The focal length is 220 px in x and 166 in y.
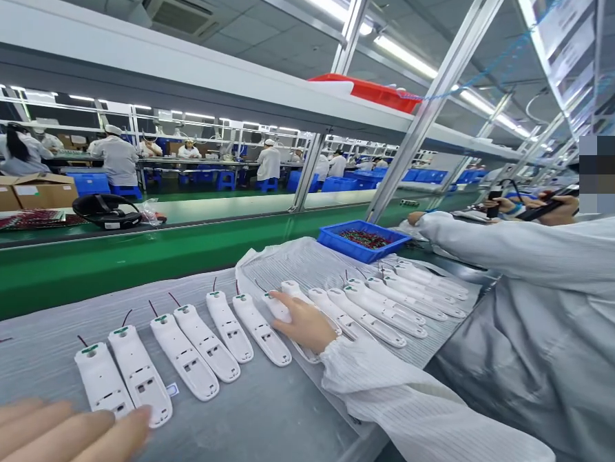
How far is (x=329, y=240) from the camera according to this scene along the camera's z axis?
2.252 feet

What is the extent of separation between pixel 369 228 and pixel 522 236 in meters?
0.33

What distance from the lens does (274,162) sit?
4.37 m

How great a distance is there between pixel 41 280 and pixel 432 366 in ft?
3.21

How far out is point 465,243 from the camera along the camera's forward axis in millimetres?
711

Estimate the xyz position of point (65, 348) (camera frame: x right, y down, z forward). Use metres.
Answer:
(-0.317, 0.214, 0.206)

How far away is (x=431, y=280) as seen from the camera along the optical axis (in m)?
0.64

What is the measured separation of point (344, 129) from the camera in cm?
92.7

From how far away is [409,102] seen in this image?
0.72m

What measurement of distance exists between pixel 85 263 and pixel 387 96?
93.0 centimetres

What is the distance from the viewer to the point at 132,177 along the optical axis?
101.64 inches

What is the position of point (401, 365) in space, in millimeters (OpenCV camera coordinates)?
(97, 197, 282)

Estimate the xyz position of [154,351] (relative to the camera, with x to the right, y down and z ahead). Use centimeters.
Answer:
(-20.8, 22.7, 25.3)

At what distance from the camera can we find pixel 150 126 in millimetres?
3001

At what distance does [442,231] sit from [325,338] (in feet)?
1.94

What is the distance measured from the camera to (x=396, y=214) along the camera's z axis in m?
1.84
